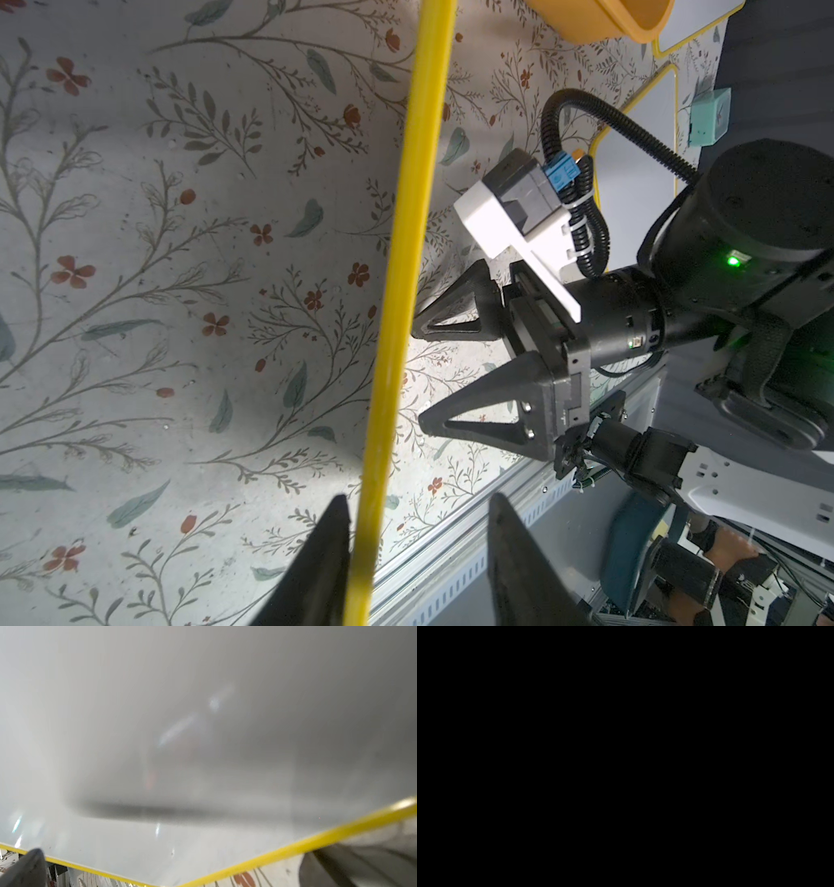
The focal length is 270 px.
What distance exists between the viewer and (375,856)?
8.6 centimetres

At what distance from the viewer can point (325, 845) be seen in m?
0.10

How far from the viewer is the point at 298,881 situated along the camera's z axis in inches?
4.39

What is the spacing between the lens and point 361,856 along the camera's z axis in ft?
0.29

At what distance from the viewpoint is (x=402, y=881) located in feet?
0.27
